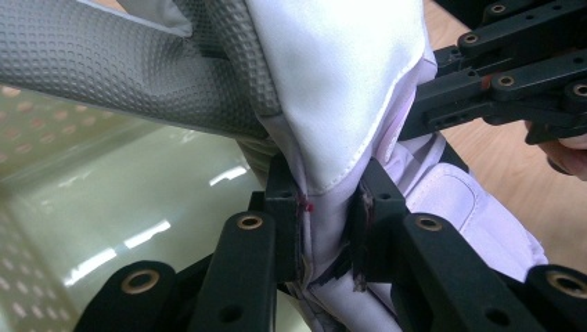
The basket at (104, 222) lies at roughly 246 mm from the camera.
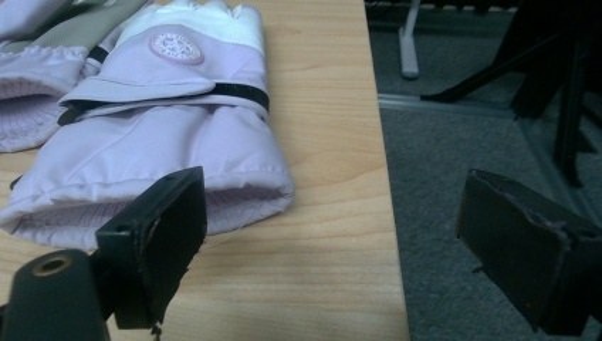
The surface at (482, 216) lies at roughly 83 mm from the camera.
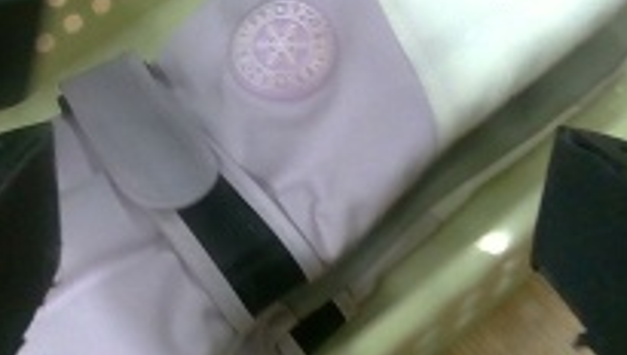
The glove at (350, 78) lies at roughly 183 mm from the camera.
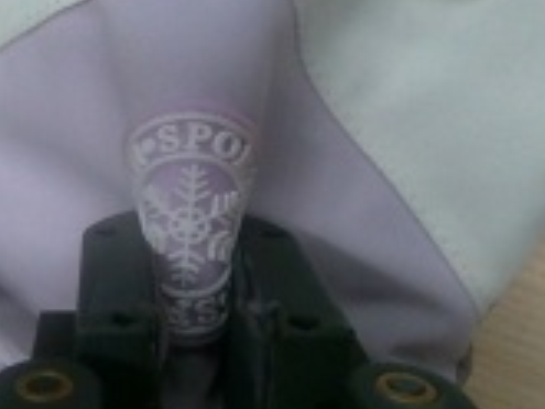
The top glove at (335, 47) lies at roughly 94 mm from the camera.
